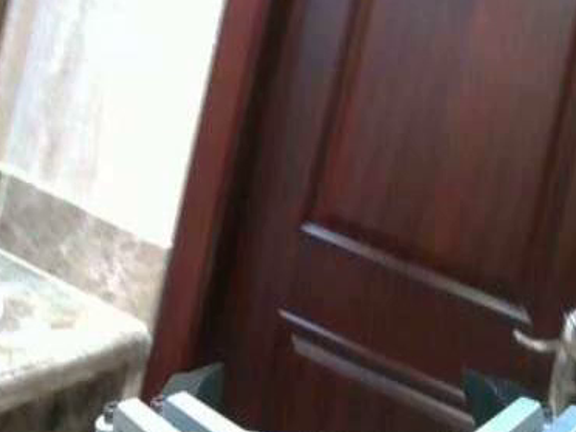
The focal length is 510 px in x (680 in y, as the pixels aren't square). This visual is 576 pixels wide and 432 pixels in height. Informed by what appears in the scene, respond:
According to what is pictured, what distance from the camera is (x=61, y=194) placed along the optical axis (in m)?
0.978

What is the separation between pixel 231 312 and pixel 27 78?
0.529m

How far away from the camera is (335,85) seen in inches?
37.86

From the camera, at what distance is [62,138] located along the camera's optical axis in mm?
991

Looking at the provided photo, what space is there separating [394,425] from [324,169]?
1.239ft

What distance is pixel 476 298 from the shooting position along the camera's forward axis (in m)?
0.881

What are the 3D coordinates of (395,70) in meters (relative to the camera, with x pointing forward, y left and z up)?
(0.934, -0.203, 0.206)

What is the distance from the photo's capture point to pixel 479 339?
87.7 cm

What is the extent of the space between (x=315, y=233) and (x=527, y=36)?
1.540 feet

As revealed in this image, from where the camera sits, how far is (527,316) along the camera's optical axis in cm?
85.8

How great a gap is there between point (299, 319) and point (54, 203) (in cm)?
49.0

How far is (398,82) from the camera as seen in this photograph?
3.055ft

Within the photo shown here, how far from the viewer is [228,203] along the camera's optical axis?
92.4 centimetres

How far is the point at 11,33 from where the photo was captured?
38.37 inches

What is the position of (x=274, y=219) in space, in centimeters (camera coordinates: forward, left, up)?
(97.9, 2.4, -0.4)

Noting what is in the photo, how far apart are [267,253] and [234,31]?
315 millimetres

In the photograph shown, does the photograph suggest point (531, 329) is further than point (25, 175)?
No

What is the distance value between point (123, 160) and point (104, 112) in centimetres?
8.1

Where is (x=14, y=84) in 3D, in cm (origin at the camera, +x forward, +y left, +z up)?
(100.2, 52.8, 19.2)
